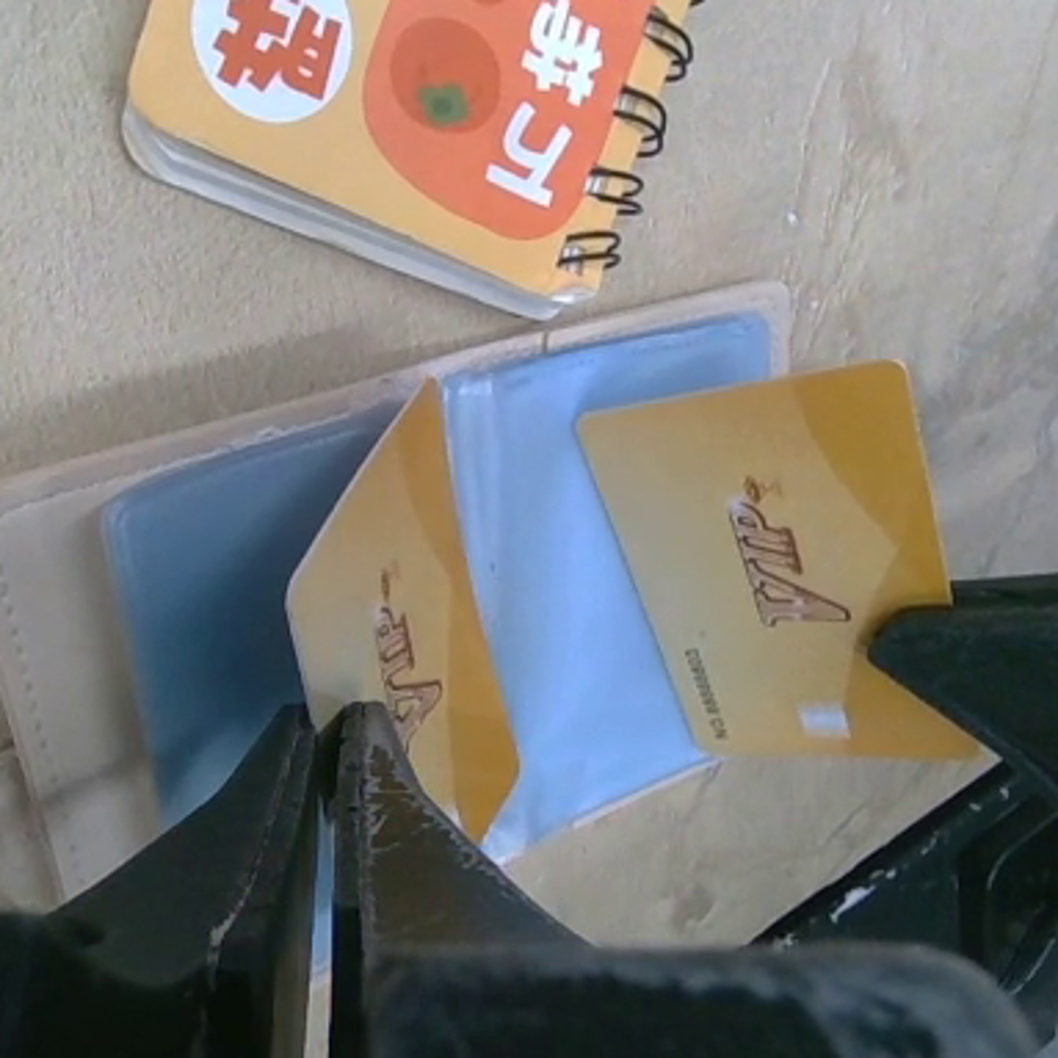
**Question:** Hey, how wide's the orange-gold card at column 774, row 520? No need to be exact.
**Answer:** 5 centimetres.

**Question:** closer to camera: the orange spiral notebook or the orange-gold card at column 774, row 520?
**Answer:** The orange spiral notebook.

**Question:** distance the orange-gold card at column 774, row 520 and the orange spiral notebook at column 412, row 67
No need to be exact.
**Answer:** 10 centimetres.

